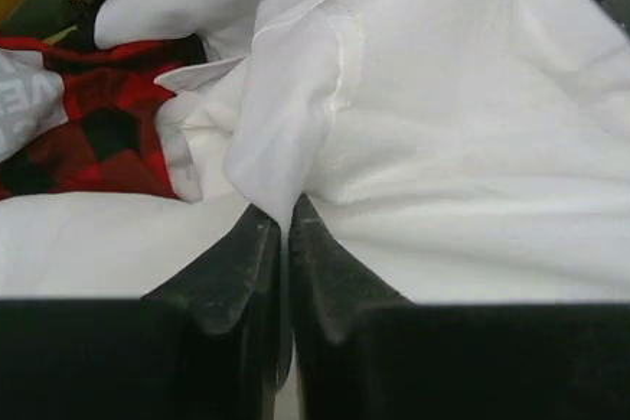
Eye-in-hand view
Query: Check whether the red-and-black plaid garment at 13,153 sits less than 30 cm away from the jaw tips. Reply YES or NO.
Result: YES
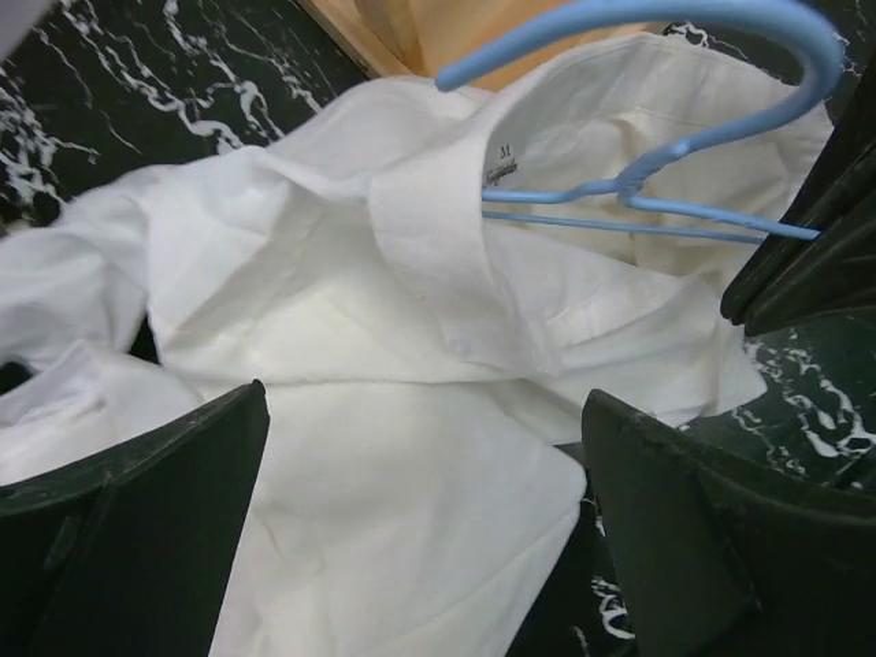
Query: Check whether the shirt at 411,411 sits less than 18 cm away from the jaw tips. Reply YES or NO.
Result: YES
